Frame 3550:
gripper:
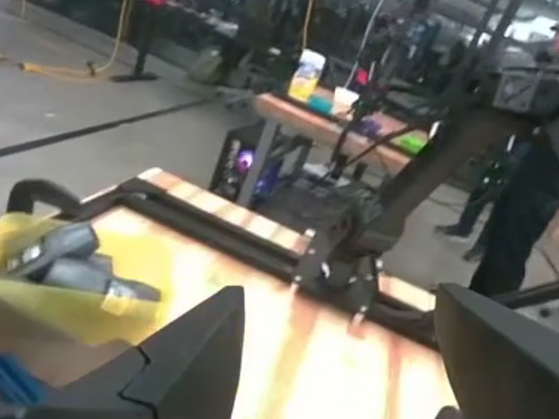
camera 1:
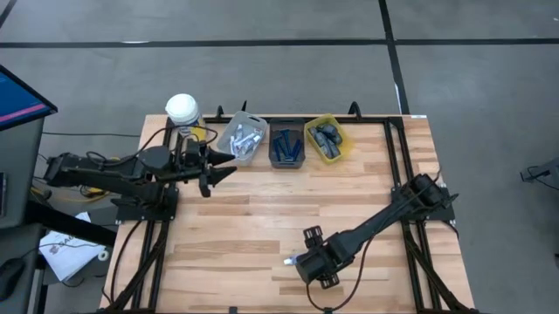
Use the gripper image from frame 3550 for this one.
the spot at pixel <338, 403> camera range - 548 millimeters
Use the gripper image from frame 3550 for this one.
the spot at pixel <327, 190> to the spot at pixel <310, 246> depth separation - 2108 millimeters
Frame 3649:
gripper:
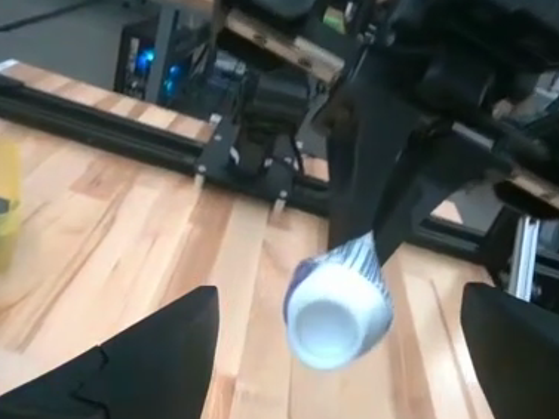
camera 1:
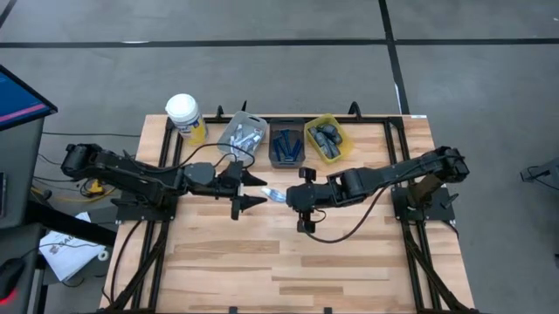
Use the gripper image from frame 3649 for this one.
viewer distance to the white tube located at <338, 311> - 127 millimeters
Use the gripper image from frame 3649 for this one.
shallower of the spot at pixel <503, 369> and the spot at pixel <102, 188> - the spot at pixel <503, 369>
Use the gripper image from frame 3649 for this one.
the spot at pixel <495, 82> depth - 180 millimeters
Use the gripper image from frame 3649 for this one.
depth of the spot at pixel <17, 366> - 342 millimeters
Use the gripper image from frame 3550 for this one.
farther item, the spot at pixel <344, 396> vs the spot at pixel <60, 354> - the spot at pixel <344, 396>
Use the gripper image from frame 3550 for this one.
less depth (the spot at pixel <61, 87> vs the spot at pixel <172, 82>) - the spot at pixel <61, 87>
